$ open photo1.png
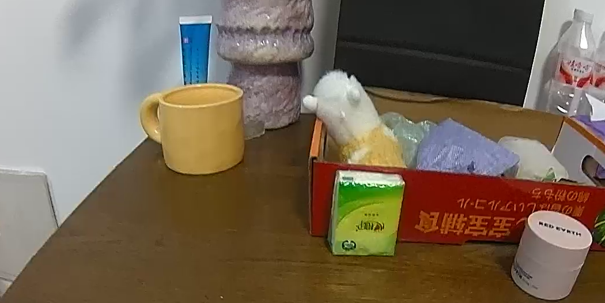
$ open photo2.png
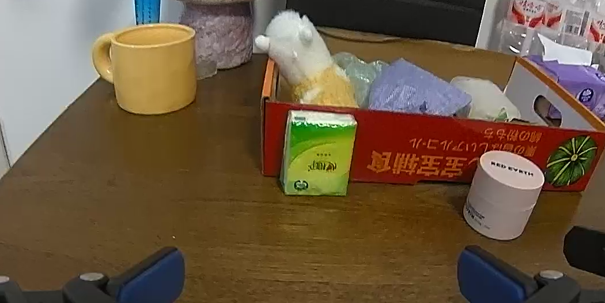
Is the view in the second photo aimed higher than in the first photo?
No
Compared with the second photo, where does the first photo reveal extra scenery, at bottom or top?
Top
